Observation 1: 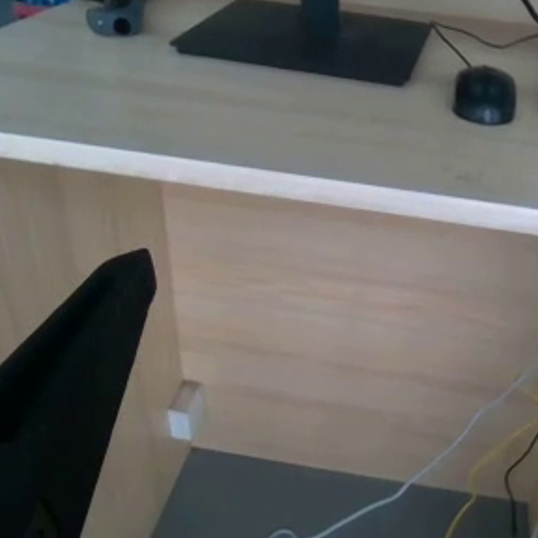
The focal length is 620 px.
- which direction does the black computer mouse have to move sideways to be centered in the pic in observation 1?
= left
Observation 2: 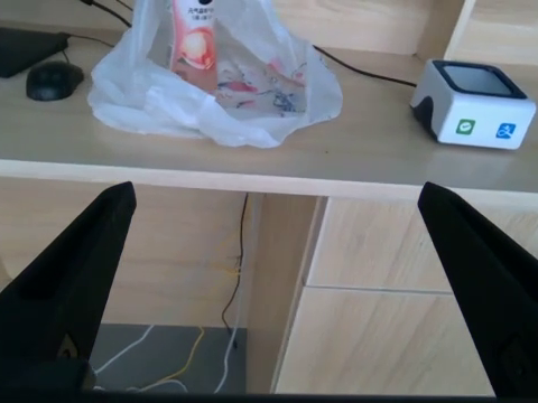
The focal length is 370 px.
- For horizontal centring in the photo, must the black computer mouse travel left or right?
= right
